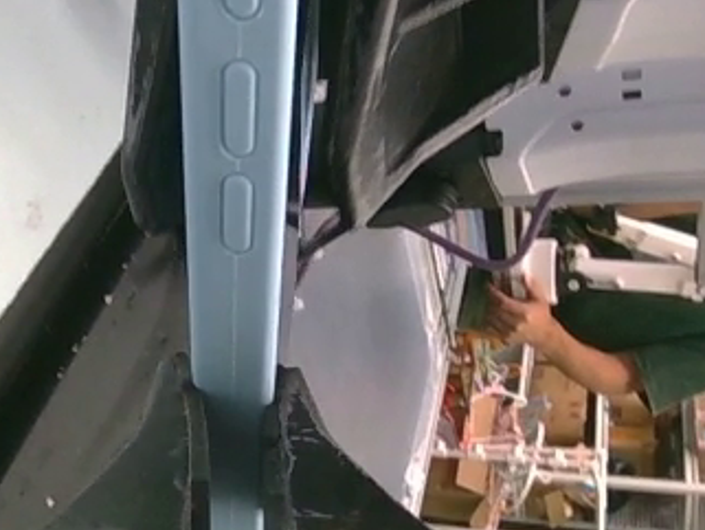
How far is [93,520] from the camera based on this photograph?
8.0 cm

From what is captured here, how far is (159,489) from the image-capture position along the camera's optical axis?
8.8 cm

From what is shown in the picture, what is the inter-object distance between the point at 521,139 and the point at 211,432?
1.113 feet

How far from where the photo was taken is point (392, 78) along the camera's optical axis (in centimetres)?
14.5

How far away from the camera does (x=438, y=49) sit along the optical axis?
171mm

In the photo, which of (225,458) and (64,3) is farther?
(64,3)

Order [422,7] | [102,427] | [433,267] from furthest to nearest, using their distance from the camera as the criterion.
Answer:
[433,267] > [102,427] > [422,7]

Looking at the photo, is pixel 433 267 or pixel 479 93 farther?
pixel 433 267

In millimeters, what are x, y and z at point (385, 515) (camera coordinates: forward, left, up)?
(83, -3, -24)

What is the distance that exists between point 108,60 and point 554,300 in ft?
4.23

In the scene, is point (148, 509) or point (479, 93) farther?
point (479, 93)

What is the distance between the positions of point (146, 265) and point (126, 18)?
4.53 inches

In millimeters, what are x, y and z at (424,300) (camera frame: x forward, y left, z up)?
(961, -77, -39)

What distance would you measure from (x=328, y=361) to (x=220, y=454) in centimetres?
54.8

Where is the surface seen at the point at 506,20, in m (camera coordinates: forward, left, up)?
(0.185, -0.032, 0.051)

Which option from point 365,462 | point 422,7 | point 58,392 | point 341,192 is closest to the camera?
point 341,192

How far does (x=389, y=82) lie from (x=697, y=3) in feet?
0.66

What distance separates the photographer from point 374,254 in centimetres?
76.6

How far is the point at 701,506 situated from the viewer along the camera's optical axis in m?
4.33

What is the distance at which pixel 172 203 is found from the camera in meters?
0.14

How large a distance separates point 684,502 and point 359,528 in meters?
4.71

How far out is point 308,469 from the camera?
0.10 metres

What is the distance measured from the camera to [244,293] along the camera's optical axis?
110 millimetres
